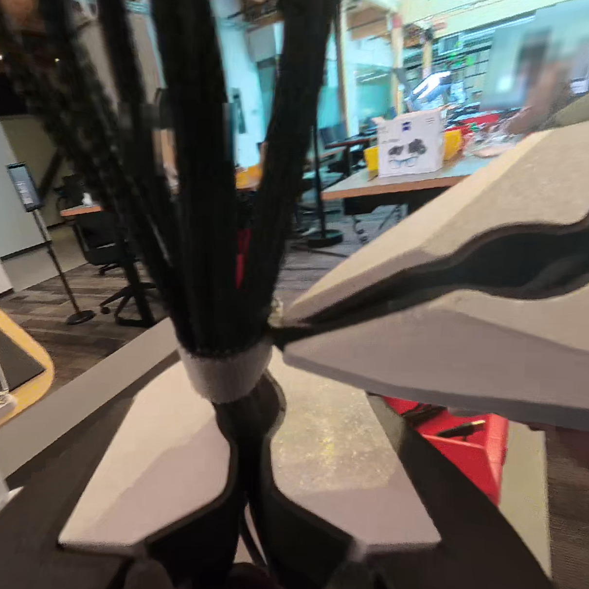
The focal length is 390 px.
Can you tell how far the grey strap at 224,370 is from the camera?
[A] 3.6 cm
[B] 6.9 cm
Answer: B
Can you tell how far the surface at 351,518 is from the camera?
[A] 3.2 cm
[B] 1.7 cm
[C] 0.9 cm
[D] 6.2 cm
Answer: D
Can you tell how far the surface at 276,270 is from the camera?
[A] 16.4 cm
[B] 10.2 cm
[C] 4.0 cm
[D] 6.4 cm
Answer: D
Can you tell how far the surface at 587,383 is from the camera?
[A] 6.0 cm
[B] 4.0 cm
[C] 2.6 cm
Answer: A
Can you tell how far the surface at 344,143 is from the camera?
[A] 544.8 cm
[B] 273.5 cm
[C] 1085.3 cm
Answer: A
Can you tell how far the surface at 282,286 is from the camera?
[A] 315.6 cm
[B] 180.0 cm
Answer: A
